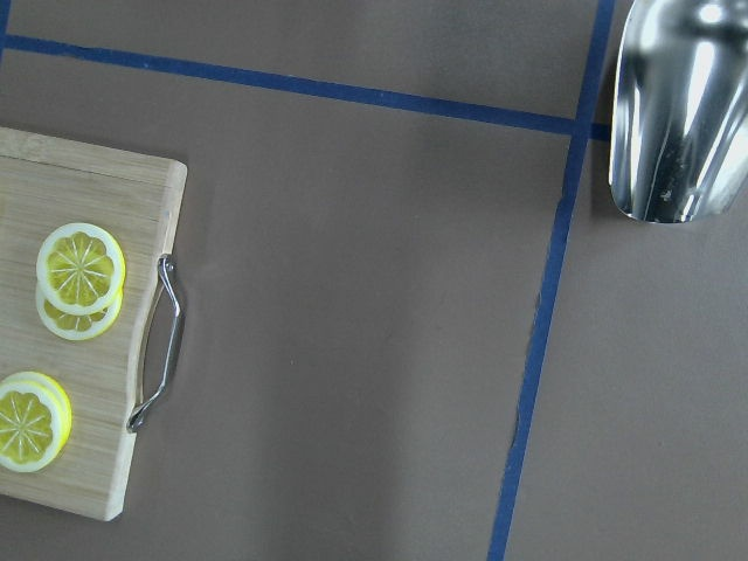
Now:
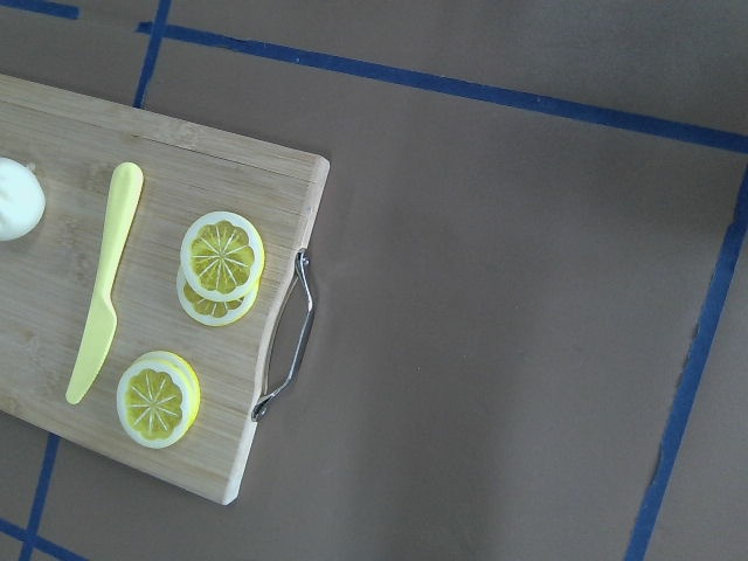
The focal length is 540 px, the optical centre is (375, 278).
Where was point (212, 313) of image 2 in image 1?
[75, 328]
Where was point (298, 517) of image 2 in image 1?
[186, 523]
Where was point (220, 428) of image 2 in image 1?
[95, 443]
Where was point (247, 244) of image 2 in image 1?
[105, 254]
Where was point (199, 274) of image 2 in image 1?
[58, 288]
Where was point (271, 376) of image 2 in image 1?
[146, 386]
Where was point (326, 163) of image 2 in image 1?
[182, 166]
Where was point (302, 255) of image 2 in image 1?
[164, 260]
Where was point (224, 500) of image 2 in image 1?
[107, 517]
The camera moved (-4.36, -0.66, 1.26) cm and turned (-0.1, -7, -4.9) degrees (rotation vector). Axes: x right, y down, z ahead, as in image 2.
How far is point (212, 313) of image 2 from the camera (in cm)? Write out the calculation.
Match in image 1: (75, 328)
Lens distortion: small
Without the rotation = (75, 328) rotated by (0.1, 7, 4.9) degrees = (153, 303)
Shift in x = 153 - 212 = -59 px
Pixels from centre = 153 - 375 = -222 px
Depth = (focal length * move right - pixels from centre * move ahead) / shift = (540 * (-4.36) - (-222) * 1.26) / (-59) = (-2354.4 - (-279.72)) / (-59) = -2074.68 / (-59) = 35.2 cm
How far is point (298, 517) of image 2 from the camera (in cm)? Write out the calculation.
Match in image 1: (186, 523)
Lens distortion: small
Without the rotation = (186, 523) rotated by (0.1, 7, 4.9) degrees = (238, 499)
Shift in x = 238 - 298 = -60 px
Pixels from centre = 238 - 375 = -137 px
Depth = (focal length * move right - pixels from centre * move ahead) / shift = (540 * (-4.36) - (-137) * 1.26) / (-60) = (-2354.4 - (-172.62)) / (-60) = -2181.78 / (-60) = 36.4 cm
